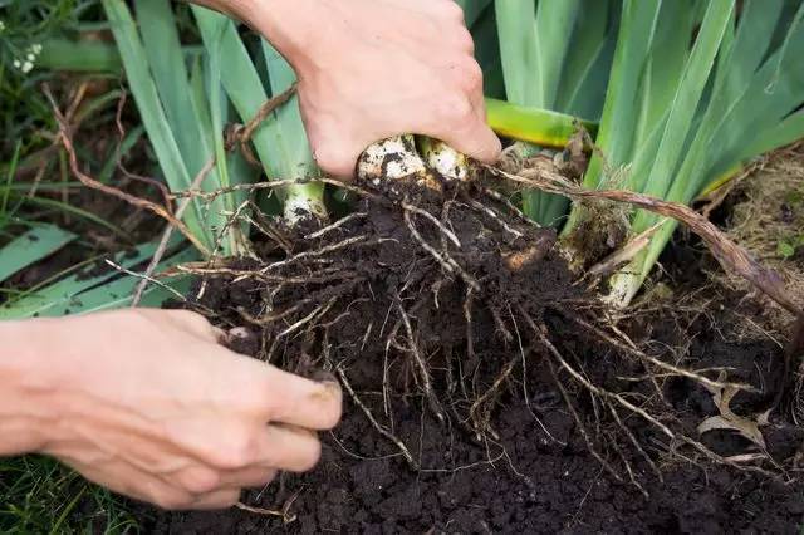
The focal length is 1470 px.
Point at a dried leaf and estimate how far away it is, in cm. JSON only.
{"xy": [730, 416], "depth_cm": 82.8}
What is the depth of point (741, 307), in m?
0.88
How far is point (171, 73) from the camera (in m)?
0.95
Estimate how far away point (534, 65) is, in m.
0.91
